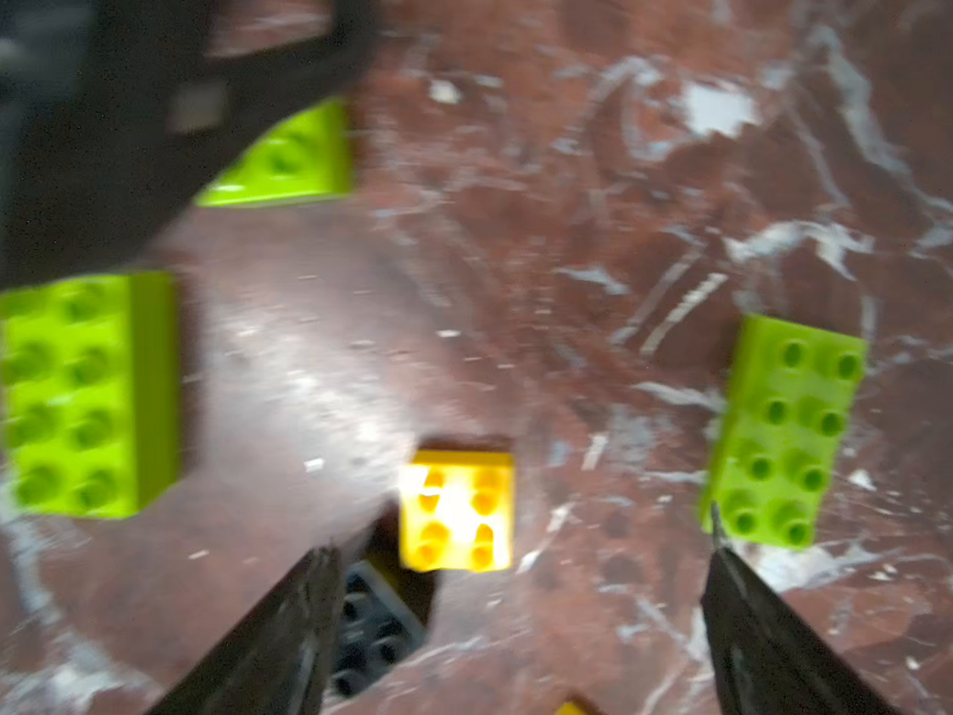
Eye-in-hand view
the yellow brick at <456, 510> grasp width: 3 cm.
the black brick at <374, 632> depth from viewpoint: 14 cm.
